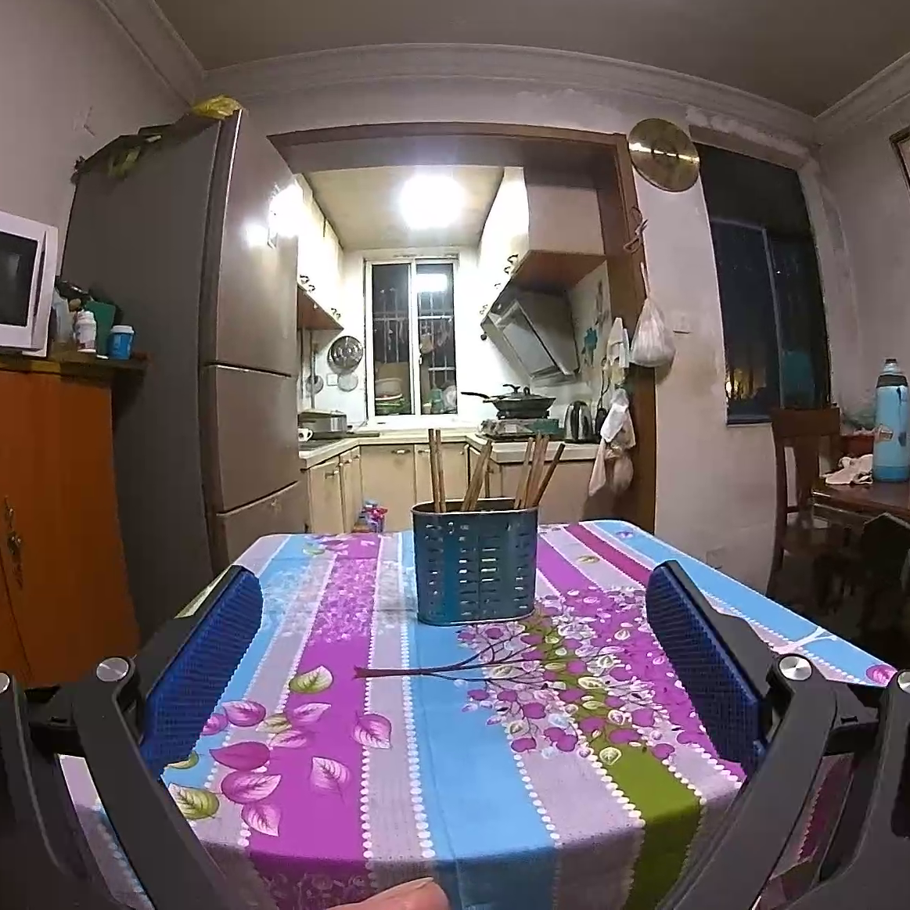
**Question:** Test: the blue perforated utensil holder width greater than 10 inches?
**Answer:** Nope

**Question:** Is the floral-cloth table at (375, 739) nearer to the camera than the chair, or the other way round?
**Answer:** floral-cloth table

**Question:** Tell me which of the blue perforated utensil holder and the fridge is more distant from the lens.
**Answer:** fridge

**Question:** Find the real distance, not the image one, between the floral-cloth table and the blue perforated utensil holder at (475, 564). (Unit: inches)
**Answer:** 9.9

